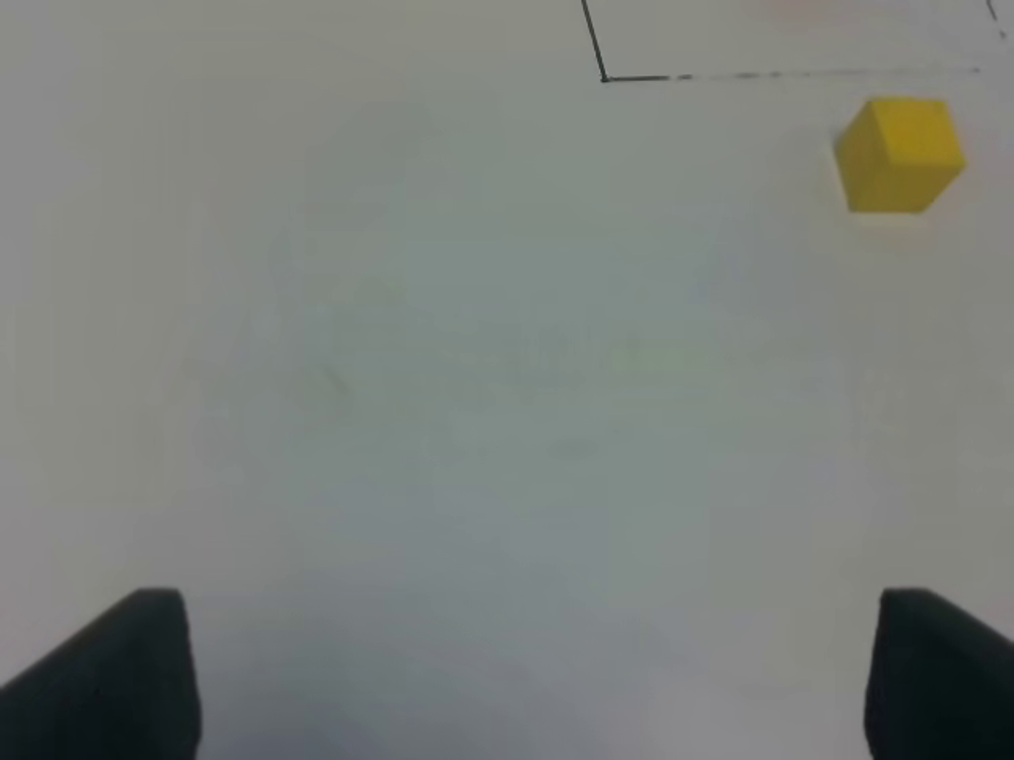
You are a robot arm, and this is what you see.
How much is the width of the yellow block at pixel [899, 154]? Give it in mm. A rough figure will do. Just the number.

60

At what distance from the camera does the yellow block at pixel [899, 154] appear? Give it in mm. A rough figure will do. Just the number.

450

